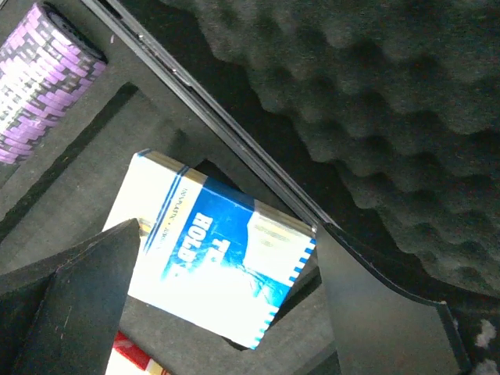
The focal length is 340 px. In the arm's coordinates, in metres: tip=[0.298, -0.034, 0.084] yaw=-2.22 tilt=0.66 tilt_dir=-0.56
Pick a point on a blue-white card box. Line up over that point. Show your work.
Blue-white card box: pixel (214, 258)
Going straight down, the gripper lands at: (226, 227)
Offset right in the image ~ -0.006 m
Offset up in the image ~ -0.016 m
Image right, in the arm's axes = (cos(yaw), sin(yaw)) = (cos(-2.22), sin(-2.22)) = (-0.605, -0.797)
Image up, in the arm's axes = (-sin(yaw), cos(yaw)) = (0.797, -0.605)
Move = offset right * image right + offset up * image up = -0.006 * (-0.605, -0.797) + (-0.016) * (0.797, -0.605) = (-0.009, 0.014) m
Target = tip + move = (0.298, -0.034) + (-0.009, 0.014) = (0.289, -0.020) m
Length of the move = sqrt((-0.009)**2 + 0.014**2) = 0.017 m
Lined up to begin with (within 0.02 m)? 0.017 < 0.02, so yes
